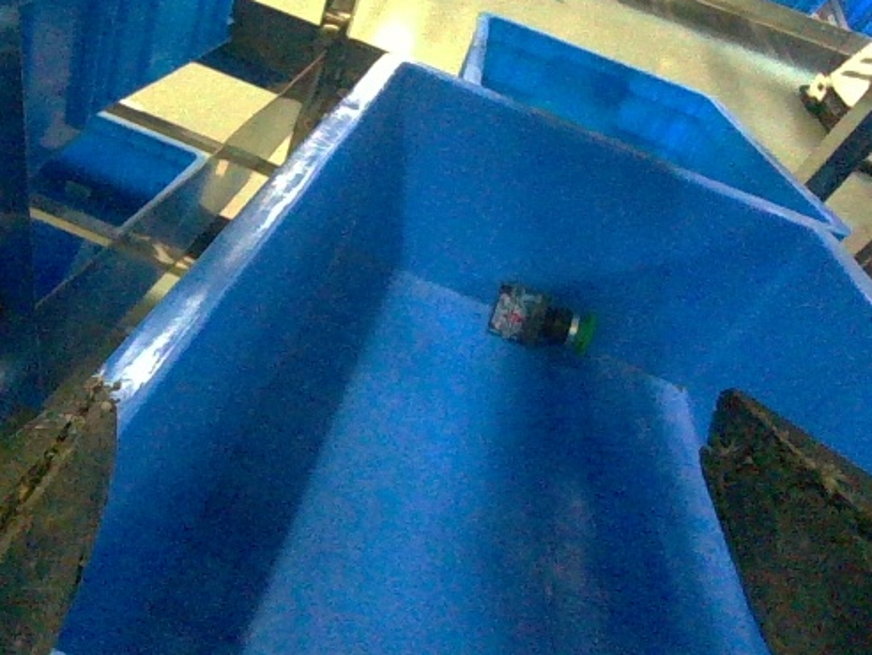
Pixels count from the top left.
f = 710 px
The green button located at (x=543, y=315) is approximately 4.0 cm in width.
The overall length of the green button located at (x=543, y=315) works out to 8.0 cm.
In camera coordinates, the green button located at (x=543, y=315) has a depth of 56.9 cm.
